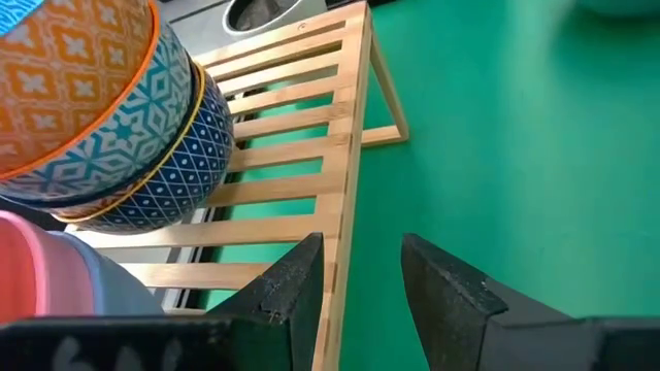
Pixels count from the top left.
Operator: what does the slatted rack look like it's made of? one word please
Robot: wood
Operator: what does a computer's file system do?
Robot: it organizes how data is stored and found on a drive.
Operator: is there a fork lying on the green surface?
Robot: no, there's no fork there
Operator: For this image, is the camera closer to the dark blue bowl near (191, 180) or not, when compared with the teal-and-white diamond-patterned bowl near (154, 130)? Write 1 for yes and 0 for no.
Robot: 0
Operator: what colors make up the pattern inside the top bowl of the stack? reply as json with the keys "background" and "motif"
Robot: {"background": "orange", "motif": "white"}
